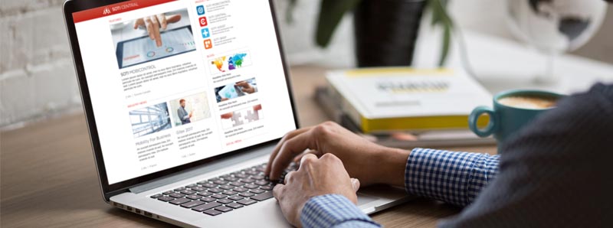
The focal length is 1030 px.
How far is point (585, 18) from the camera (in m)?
1.644
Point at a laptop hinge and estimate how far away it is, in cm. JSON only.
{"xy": [202, 169], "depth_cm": 129.3}
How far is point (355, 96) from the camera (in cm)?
151.3
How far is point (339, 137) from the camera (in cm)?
128.8
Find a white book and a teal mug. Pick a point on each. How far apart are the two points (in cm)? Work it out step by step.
White book: pixel (406, 98), depth: about 149.7 cm
Teal mug: pixel (509, 113), depth: about 129.5 cm
Gap in the image plane: about 11.2 cm
Depth gap = 149.7 - 129.5 = 20.2 cm
Total distance = sqrt(gap in the image plane^2 + depth gap^2) = sqrt(11.2^2 + 20.2^2) = 23.1 cm
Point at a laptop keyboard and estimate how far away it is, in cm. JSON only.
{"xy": [223, 192], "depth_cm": 123.7}
